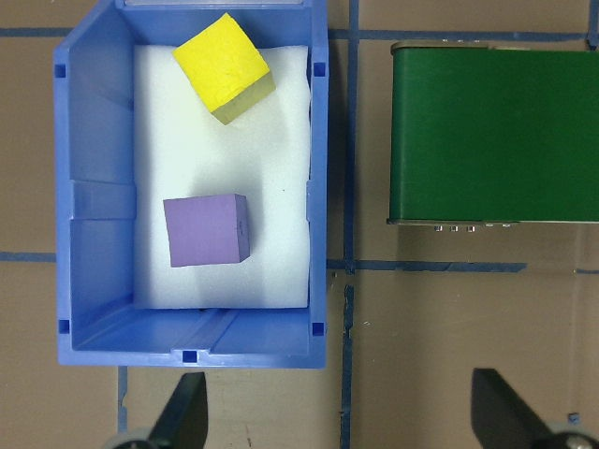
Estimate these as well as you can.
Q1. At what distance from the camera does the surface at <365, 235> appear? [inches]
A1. Around 17.7 in.

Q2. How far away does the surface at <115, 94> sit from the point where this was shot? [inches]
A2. Around 15.2 in.

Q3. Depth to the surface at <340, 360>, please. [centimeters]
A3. Around 45.4 cm.

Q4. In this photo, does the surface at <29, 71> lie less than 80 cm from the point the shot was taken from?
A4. Yep.

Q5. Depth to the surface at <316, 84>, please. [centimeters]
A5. Around 31.0 cm.

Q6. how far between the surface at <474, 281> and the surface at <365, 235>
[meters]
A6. Around 0.122 m.

